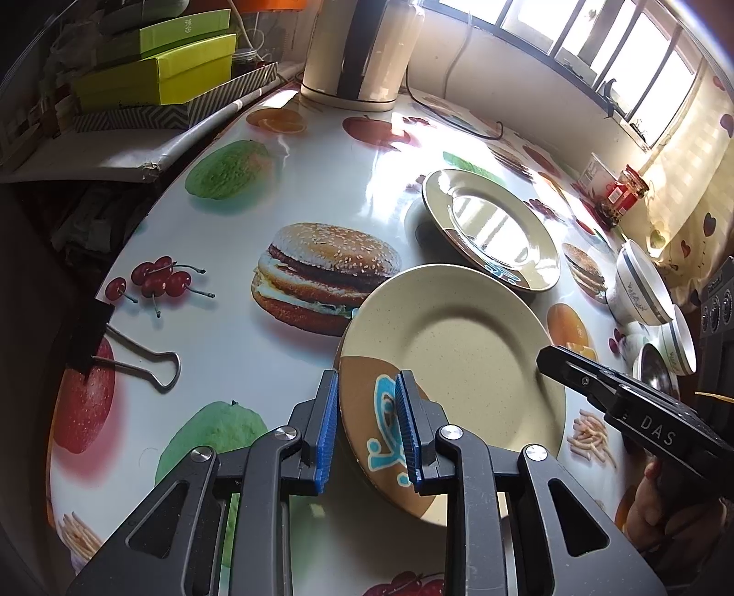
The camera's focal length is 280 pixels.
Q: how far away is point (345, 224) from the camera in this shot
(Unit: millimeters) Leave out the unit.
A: 197
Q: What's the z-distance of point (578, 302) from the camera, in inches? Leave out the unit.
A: 9.0
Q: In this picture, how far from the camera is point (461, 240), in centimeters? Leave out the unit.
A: 19.4
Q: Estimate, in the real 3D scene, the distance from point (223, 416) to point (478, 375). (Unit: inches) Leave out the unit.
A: 5.4
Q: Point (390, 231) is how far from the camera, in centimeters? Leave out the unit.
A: 20.4
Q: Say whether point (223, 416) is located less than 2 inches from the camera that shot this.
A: nope
